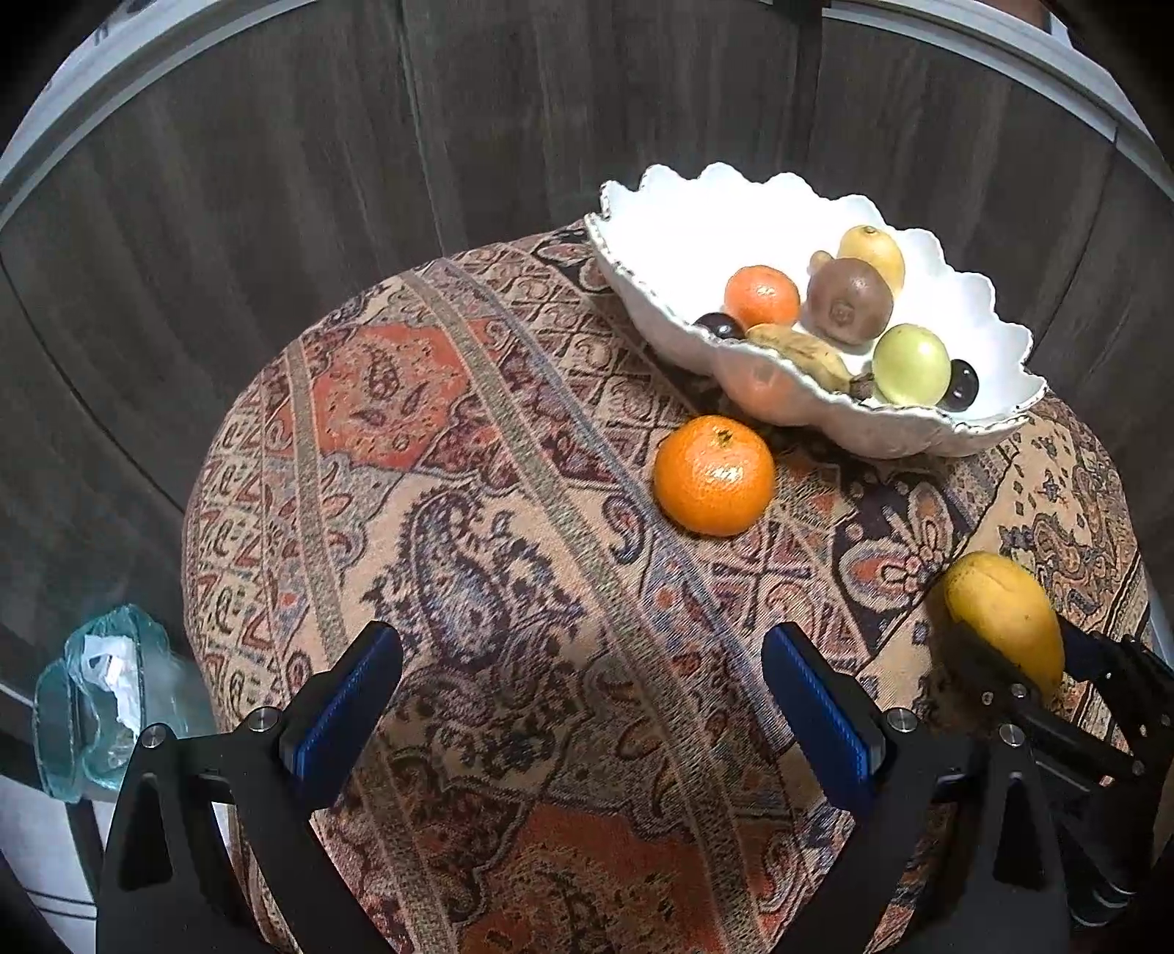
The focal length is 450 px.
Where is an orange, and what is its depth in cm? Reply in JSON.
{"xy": [715, 468], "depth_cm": 15.4}
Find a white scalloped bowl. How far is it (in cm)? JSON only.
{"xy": [670, 240], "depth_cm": 25.7}
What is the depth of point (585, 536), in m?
0.176
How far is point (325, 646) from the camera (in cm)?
14.8
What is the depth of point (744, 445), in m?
0.157
